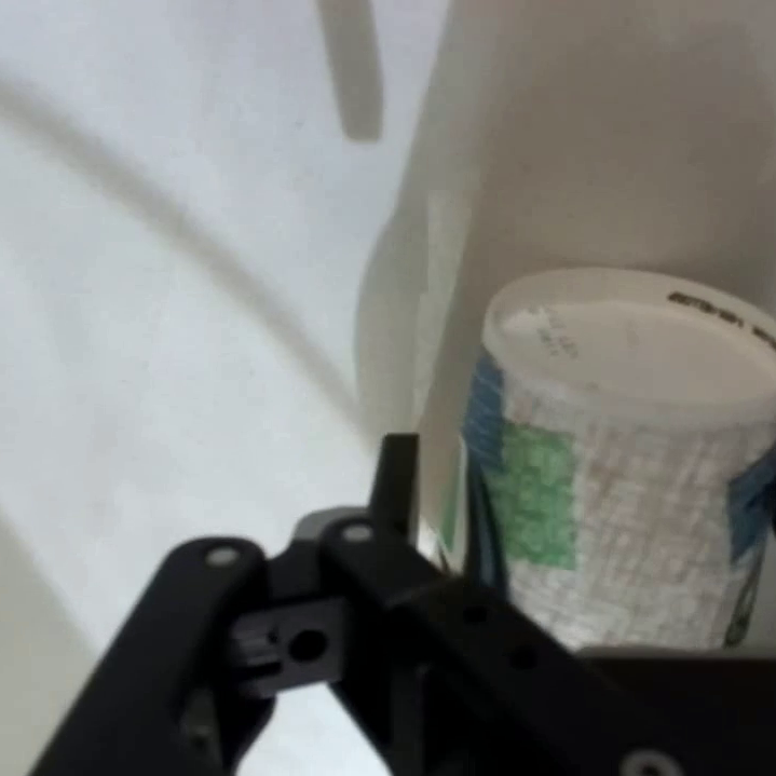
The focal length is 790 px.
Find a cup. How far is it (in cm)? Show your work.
Location: (629, 517)
Opposite edges: (463, 431), (772, 493)
Size in pixels = sqrt((772 - 463)^2 + (493 - 431)^2) = 315 px
Real size ≈ 5.7 cm
Distance from the camera = focal length * real size / size in pixels = 790 * 5.7 / 315 = 14.3 cm
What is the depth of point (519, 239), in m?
0.173
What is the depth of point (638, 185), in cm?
16.5
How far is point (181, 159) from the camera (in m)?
0.162
